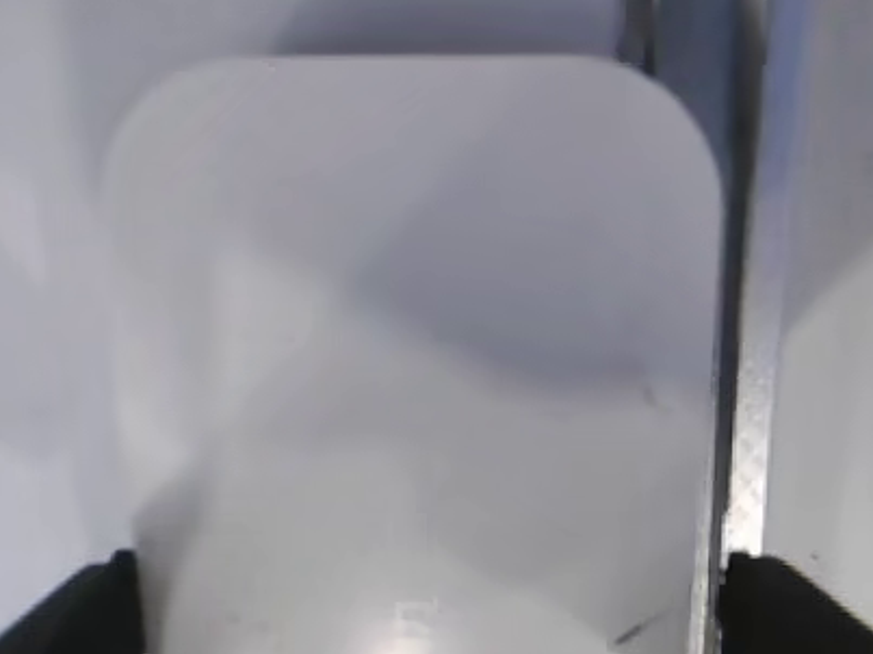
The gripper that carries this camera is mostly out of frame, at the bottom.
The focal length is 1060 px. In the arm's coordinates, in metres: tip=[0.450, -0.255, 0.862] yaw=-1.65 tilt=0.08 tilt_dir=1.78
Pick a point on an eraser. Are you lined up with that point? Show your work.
Eraser: at (414, 449)
Going straight down, the gripper lands at: (428, 629)
Error right in the image ≈ -0.002 m
Error up in the image ≈ 0.022 m
Image right, in the arm's axes = (cos(yaw), sin(yaw)) = (cos(-1.65), sin(-1.65)) = (-0.079, -0.997)
Image up, in the arm's axes = (-sin(yaw), cos(yaw)) = (0.997, -0.079)
Move = error right × image right + error up × image up = -0.002 × (-0.079, -0.997) + 0.022 × (0.997, -0.079) = (0.022, 0.000) m
Target = tip + move = (0.450, -0.255) + (0.022, 0.000) = (0.472, -0.255) m
Distance to move = √(0.022² + 0.000²) = 0.022 m
Lined up (within 0.02 m)? 0.022 ≥ 0.02, so no
